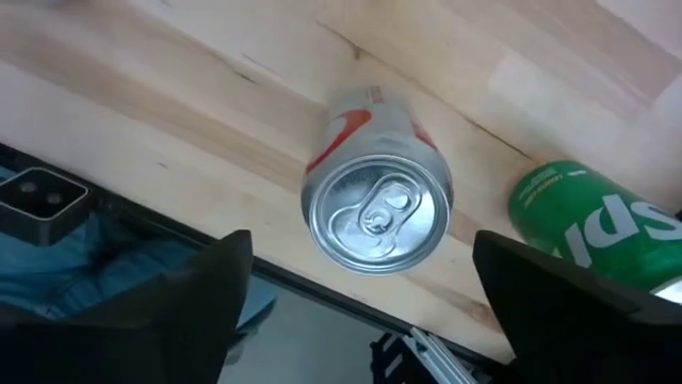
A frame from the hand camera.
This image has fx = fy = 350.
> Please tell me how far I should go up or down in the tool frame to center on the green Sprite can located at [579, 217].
down by 2.4 centimetres
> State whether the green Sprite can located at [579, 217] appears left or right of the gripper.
right
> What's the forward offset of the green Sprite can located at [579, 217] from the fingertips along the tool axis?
around 7.4 centimetres
